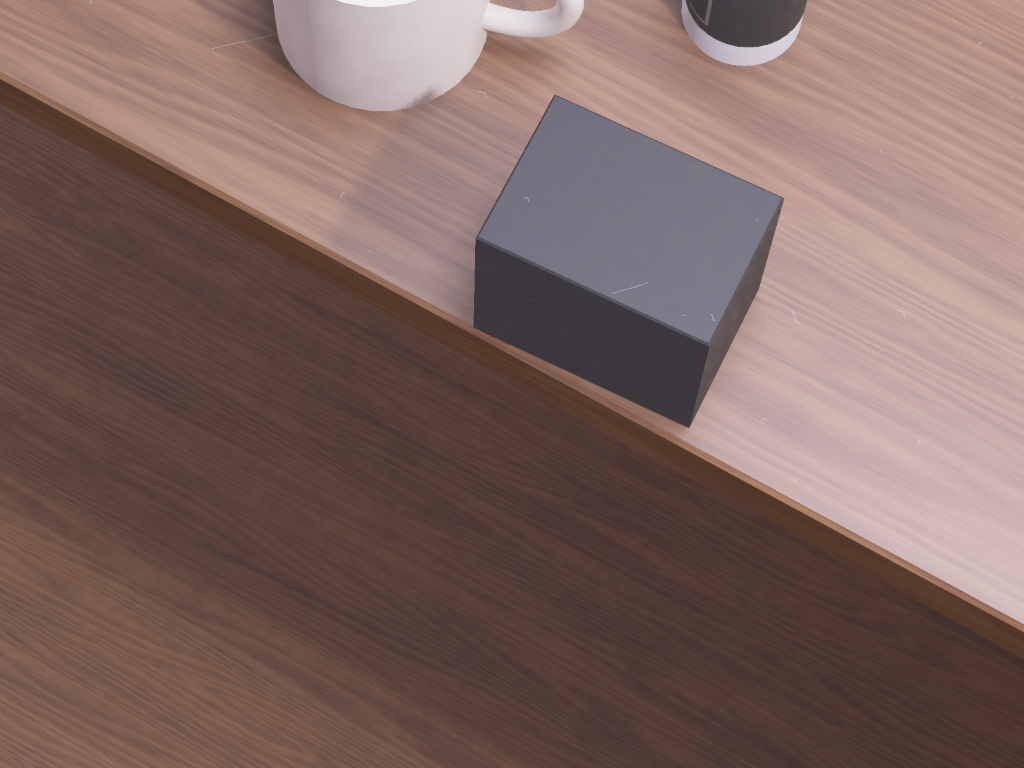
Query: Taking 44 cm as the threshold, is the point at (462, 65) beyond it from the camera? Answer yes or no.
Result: yes
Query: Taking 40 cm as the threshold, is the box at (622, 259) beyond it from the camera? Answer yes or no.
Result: yes
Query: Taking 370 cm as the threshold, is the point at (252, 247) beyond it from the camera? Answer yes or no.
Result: no
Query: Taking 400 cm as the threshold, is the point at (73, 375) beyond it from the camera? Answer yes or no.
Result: no
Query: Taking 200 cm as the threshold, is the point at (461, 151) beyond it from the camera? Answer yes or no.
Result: no
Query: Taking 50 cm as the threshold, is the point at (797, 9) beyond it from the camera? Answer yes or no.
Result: yes
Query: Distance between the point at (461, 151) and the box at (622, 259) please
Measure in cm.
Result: As the crow flies, the point at (461, 151) to the box at (622, 259) is 12.7 cm.
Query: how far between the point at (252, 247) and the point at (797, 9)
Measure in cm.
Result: The distance of the point at (252, 247) from the point at (797, 9) is about 80.4 cm.
